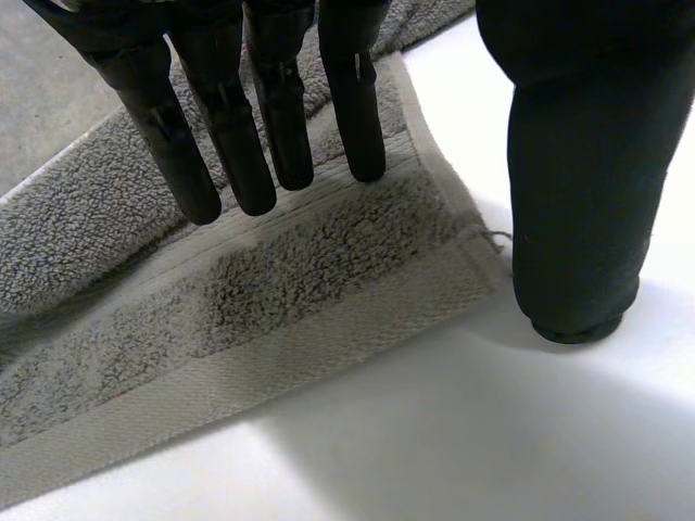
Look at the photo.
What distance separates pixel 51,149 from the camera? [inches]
23.4 inches from the camera.
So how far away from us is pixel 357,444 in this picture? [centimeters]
Approximately 26.7 centimeters.
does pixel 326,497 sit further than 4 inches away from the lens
Yes.
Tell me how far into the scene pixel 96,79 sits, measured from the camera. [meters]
I'd estimate 0.607 meters.
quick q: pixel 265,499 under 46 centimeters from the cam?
Yes.
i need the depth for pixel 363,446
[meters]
Close to 0.266 meters.
